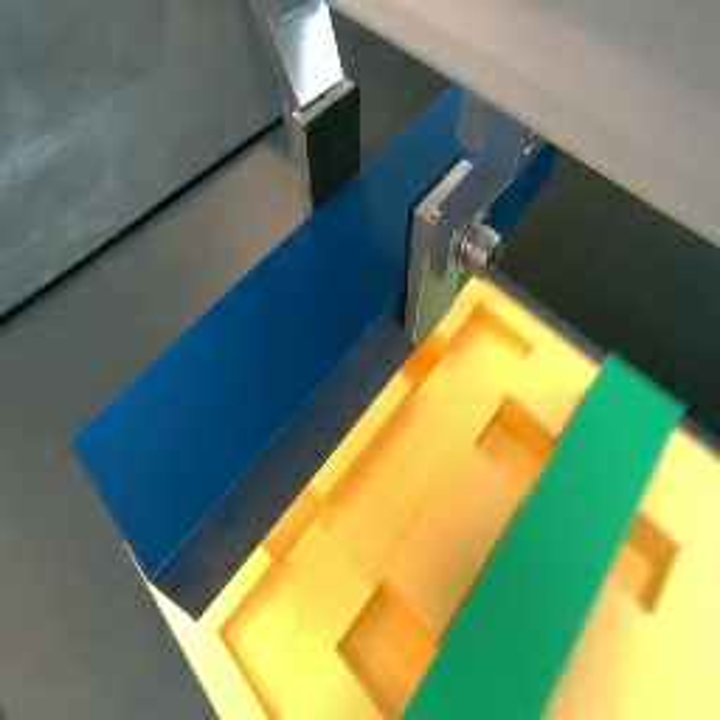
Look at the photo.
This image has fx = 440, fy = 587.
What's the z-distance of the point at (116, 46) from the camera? approximately 39.0 centimeters
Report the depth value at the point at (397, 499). approximately 22.7 centimeters
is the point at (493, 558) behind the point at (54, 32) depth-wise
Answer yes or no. no
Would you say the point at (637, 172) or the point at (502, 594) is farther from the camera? the point at (502, 594)
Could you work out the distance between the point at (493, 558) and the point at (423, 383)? approximately 9.7 centimeters
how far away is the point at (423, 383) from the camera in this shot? approximately 26.0 centimeters
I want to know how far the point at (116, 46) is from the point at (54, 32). approximately 4.6 centimeters
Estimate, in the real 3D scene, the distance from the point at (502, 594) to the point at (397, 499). approximately 6.8 centimeters
